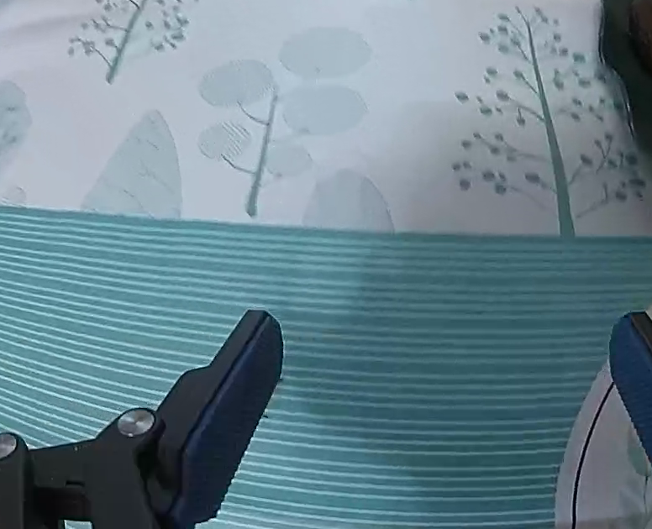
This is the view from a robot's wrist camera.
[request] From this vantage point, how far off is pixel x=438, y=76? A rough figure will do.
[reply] 0.22 meters
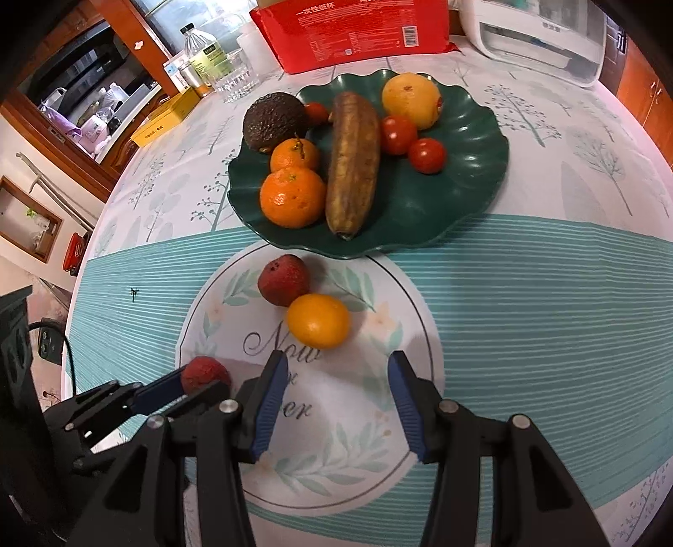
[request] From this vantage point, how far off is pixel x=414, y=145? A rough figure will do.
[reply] 0.16 meters
